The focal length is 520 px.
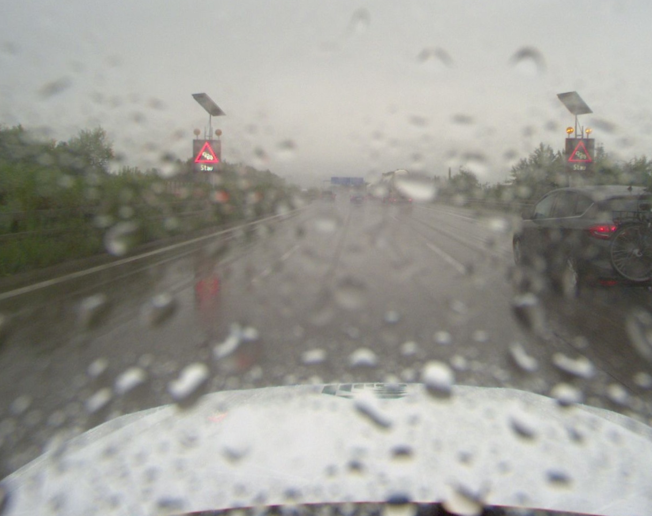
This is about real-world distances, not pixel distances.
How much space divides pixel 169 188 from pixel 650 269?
20676mm

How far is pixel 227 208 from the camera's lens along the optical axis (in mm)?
24892

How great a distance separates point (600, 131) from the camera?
79.4 ft

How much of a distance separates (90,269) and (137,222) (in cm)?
431

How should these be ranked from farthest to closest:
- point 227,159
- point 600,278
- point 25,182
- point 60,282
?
point 227,159
point 25,182
point 60,282
point 600,278

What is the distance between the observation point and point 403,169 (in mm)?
51869

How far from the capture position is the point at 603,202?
5.54 meters

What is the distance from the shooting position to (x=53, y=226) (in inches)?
472

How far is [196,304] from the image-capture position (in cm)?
2775

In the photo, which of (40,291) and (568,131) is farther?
(568,131)

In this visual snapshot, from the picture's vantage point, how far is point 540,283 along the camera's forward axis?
7.87m

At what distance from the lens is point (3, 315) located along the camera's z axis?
10.0 meters

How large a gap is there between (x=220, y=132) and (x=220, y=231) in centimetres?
841

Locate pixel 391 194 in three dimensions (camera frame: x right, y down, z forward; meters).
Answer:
(6.76, -6.58, 52.31)

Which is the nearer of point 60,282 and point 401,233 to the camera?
point 60,282

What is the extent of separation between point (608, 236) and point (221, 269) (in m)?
23.5

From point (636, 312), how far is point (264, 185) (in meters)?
35.2

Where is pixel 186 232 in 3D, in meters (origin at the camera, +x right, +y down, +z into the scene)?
(-5.05, -1.02, 19.52)

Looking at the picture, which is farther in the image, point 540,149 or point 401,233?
point 401,233

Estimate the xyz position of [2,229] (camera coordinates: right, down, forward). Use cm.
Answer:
(-609, -60, 1027)

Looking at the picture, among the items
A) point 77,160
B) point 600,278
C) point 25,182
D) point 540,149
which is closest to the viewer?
point 600,278

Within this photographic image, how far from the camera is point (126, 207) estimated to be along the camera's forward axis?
14627 mm

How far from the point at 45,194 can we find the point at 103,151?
5091cm
